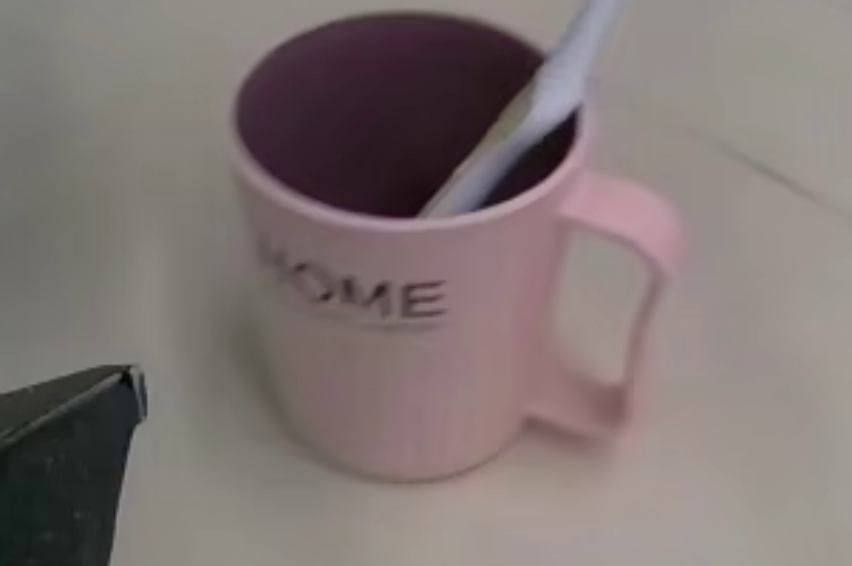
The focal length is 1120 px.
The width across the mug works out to 92 mm.
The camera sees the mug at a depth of 237 mm.
